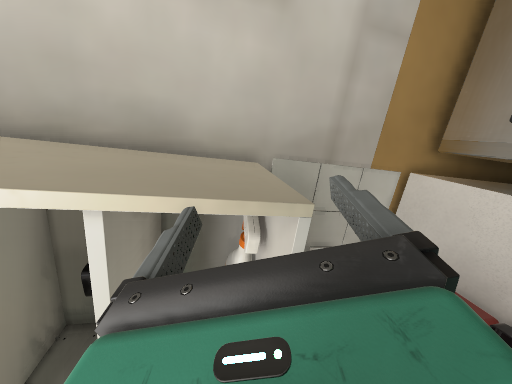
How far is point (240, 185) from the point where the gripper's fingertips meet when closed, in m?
0.125

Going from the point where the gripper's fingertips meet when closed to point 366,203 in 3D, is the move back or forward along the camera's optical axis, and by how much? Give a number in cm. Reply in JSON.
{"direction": "back", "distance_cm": 5.2}

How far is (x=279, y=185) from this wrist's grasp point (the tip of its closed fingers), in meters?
0.157

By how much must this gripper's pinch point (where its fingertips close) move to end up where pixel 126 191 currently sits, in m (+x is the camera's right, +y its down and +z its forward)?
(-0.137, -0.009, 0.038)

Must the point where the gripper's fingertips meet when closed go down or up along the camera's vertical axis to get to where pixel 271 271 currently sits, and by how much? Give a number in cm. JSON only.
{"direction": "down", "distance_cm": 2.0}

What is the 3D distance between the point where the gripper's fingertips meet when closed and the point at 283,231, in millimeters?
141

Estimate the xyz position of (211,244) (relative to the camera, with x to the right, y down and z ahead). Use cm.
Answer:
(-12.5, 14.7, 55.8)

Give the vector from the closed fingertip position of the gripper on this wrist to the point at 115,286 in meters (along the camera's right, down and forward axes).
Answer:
(-0.181, 0.110, 0.085)

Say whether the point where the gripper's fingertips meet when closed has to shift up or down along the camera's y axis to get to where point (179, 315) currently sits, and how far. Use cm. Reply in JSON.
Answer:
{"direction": "down", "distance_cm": 3.1}

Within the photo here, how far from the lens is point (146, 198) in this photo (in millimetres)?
200

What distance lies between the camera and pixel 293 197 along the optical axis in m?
0.263

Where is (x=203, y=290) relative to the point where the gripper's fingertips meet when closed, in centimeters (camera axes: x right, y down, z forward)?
(-2.4, 2.6, -9.4)

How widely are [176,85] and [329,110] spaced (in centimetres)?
39.1

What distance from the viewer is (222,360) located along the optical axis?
0.049 metres

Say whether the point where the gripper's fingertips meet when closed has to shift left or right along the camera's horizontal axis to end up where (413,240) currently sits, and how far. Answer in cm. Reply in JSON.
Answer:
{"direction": "right", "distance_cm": 6.0}

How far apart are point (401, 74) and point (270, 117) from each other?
0.396 metres

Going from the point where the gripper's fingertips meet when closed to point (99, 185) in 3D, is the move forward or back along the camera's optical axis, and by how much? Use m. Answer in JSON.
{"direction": "forward", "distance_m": 0.044}

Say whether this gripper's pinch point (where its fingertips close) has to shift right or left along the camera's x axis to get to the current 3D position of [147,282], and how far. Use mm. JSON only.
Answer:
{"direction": "left", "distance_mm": 49}

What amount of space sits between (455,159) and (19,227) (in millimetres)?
1206

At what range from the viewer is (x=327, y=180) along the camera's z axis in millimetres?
602
